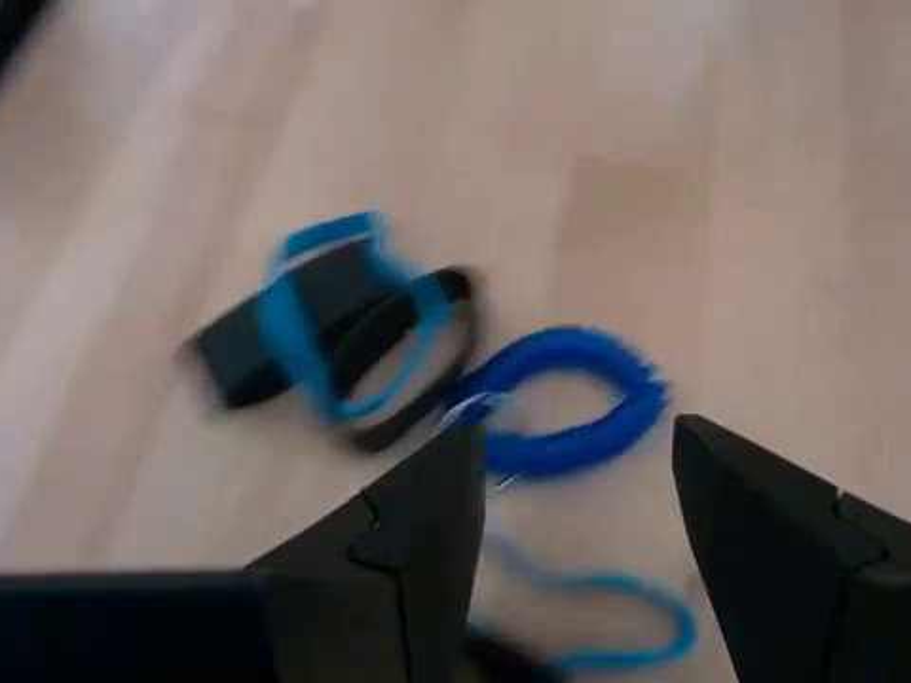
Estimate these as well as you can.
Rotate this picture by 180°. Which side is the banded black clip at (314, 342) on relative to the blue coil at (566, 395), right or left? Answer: right
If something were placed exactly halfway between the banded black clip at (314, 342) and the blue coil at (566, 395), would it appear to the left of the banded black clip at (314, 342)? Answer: no
